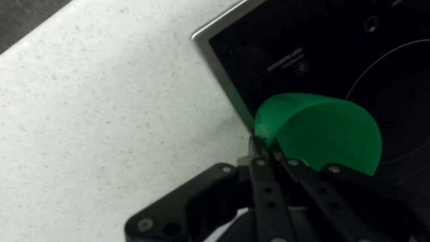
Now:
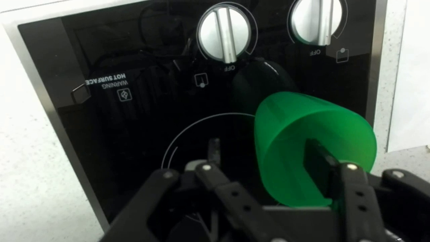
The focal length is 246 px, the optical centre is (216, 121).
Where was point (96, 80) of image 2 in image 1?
[276, 64]
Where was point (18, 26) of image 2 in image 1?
[208, 41]
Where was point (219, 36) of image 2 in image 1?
out of view
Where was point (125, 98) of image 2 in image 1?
[303, 71]
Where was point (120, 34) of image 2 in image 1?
[293, 11]
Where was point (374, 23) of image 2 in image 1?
out of view
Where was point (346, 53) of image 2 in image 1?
out of view
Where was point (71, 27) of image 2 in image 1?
[251, 23]
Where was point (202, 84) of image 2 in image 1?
[371, 30]
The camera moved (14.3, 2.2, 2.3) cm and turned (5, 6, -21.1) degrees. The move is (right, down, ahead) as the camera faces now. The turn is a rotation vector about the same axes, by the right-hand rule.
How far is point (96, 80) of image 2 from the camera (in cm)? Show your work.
Same point in image 1: (276, 64)
Lens distortion: small
With the camera's turn undone = (276, 64) rotated by (-5, -6, 21.1) degrees = (261, 107)
Shift in x = 261 - 96 = 165 px
Pixels from centre = 261 - 216 = 45 px
Depth = (focal length * move right - pixels from centre * move ahead) / shift = (246 * 14.3 - 45 * 2.3) / 165 = (3517.8 - 103.5) / 165 = 3414.3 / 165 = 20.7 cm
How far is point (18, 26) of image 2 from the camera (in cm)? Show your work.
Same point in image 1: (208, 41)
Lens distortion: small
With the camera's turn undone = (208, 41) rotated by (-5, -6, 21.1) degrees = (208, 61)
Shift in x = 208 - 18 = 190 px
Pixels from centre = 208 - 216 = -8 px
Depth = (focal length * move right - pixels from centre * move ahead) / shift = (246 * 14.3 - (-8) * 2.3) / 190 = (3517.8 - (-18.4)) / 190 = 3536.2 / 190 = 18.6 cm
